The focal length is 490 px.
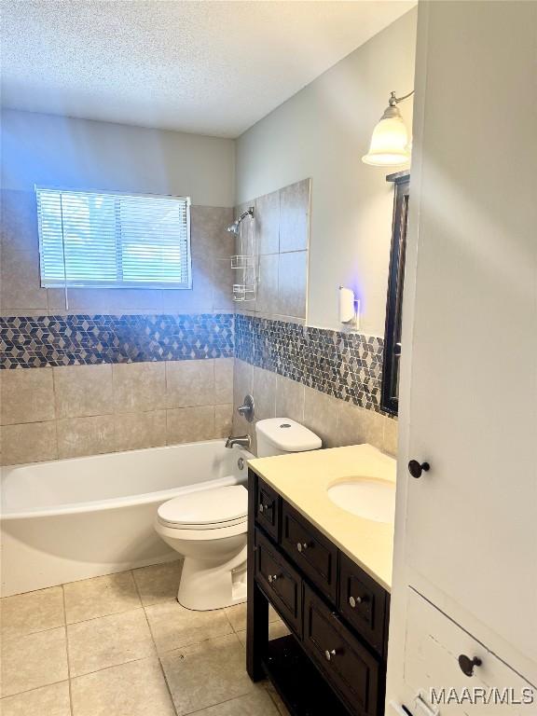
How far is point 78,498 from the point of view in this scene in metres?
3.13

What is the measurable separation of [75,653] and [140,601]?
1.32 ft

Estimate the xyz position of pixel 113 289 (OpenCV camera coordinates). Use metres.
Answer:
(-0.99, -0.44, 3.11)

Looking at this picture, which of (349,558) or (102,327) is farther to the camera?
(102,327)

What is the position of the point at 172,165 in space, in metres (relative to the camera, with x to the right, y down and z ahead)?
(-0.63, -1.25, 3.16)

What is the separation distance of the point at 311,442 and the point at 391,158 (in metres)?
1.25

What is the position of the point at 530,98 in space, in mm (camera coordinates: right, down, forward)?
(369, -366, 685)

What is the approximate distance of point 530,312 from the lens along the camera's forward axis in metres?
0.71

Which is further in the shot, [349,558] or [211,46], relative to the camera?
[211,46]

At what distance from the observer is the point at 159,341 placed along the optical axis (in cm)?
327

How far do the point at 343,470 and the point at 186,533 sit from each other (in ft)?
3.05

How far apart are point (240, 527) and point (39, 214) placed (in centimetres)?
216

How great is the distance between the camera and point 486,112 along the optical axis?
76 cm

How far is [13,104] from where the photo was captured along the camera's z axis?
2701 mm

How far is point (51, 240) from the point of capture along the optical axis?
2.99m

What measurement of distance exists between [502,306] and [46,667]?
2266mm

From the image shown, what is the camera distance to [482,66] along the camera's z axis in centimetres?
77

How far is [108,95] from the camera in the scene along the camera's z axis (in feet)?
8.34

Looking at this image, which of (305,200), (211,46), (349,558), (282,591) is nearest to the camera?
(349,558)

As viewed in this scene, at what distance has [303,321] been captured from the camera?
98.7 inches

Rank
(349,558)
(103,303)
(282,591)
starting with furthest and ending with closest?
(103,303), (282,591), (349,558)

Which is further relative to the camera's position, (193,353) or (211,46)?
(193,353)

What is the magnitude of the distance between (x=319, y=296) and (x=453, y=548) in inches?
63.6
